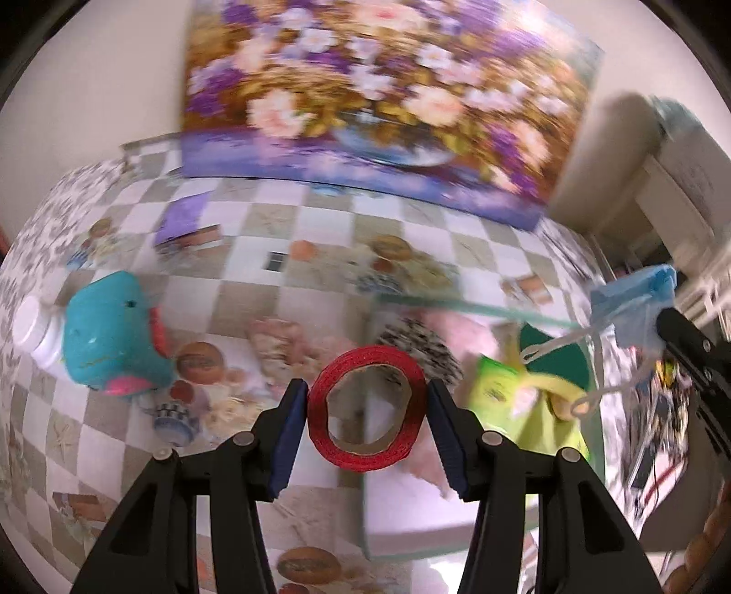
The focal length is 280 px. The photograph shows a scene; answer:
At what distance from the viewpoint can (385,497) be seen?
0.20 m

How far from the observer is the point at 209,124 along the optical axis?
0.910ft

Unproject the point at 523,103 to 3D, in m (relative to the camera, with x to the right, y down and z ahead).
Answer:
(0.224, -0.295, 0.262)

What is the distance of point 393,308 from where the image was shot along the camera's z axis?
10.34 inches

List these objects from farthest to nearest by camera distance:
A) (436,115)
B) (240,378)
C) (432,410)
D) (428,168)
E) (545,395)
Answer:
(428,168)
(436,115)
(545,395)
(240,378)
(432,410)

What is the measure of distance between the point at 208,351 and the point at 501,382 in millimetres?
267

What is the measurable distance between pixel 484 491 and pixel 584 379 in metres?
0.26

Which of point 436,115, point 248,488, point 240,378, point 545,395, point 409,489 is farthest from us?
point 436,115

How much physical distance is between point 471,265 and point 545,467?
1.013ft

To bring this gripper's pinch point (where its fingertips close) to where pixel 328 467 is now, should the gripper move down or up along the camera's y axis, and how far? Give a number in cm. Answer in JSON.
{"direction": "down", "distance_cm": 9.0}

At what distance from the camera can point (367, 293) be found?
0.947 feet

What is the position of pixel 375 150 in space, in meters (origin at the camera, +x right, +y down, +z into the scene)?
(0.015, -0.218, 0.330)

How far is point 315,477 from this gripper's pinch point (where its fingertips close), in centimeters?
12.3

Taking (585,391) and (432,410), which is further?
(585,391)

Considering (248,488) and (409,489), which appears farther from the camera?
(409,489)

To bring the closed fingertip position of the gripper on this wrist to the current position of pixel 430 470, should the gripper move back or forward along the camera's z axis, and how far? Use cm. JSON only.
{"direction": "forward", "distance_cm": 5.0}

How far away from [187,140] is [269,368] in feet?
1.16

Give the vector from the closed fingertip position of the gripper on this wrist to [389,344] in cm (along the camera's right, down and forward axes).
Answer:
(2.0, -1.1, 8.9)

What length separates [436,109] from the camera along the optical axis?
0.938 ft

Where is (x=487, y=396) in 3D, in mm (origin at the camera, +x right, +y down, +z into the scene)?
(106, 71, 218)

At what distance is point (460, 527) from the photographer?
7.37 inches

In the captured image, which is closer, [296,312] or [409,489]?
[409,489]

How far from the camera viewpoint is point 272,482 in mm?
63

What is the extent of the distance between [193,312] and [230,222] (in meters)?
0.13

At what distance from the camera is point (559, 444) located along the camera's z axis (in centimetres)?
21.3

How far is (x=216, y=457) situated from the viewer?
0.06 m

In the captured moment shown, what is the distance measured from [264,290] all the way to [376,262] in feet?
0.41
